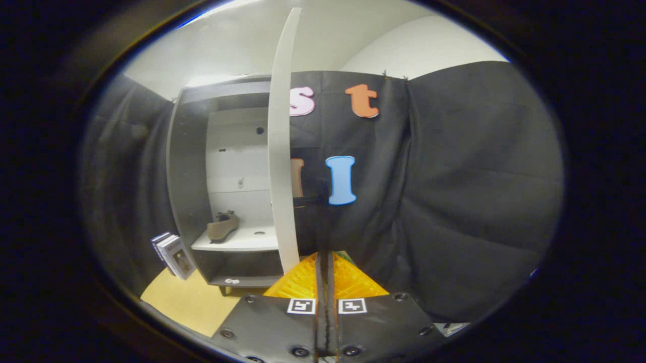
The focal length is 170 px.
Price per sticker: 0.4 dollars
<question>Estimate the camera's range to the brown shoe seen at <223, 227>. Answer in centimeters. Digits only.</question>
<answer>46.5</answer>
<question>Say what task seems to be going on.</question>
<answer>Possibly storing or retrieving a shoe</answer>
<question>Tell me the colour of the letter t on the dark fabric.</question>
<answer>Orange</answer>
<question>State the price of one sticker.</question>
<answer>0.4 dollars</answer>
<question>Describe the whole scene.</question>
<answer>A wide fisheye view shows a cabinet with its door open and a shoe resting on a shelf inside. Black fabric hangs around it, with large colourful letters on the fabric to the right. Orange gripper fingers and two black-and-white square markers are at the bottom.</answer>
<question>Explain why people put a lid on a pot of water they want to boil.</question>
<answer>A lid traps heat and steam, so the water boils faster.</answer>
